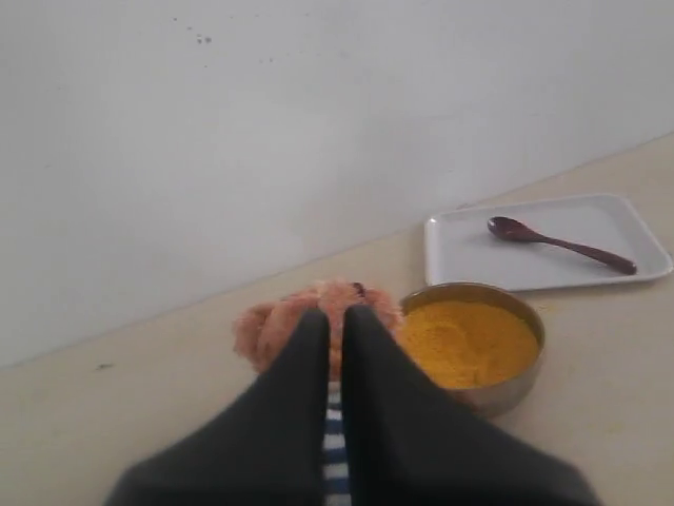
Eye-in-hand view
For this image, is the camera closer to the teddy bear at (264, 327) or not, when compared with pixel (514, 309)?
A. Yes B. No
A. Yes
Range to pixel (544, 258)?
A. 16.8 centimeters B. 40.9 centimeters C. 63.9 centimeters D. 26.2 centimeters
C. 63.9 centimeters
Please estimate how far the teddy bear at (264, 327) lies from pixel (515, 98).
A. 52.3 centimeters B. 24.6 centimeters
A. 52.3 centimeters
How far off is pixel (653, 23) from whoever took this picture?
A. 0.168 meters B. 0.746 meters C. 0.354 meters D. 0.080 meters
B. 0.746 meters
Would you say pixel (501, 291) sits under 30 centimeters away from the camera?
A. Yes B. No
B. No
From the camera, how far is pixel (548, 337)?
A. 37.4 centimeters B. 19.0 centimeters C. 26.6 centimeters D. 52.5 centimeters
D. 52.5 centimeters
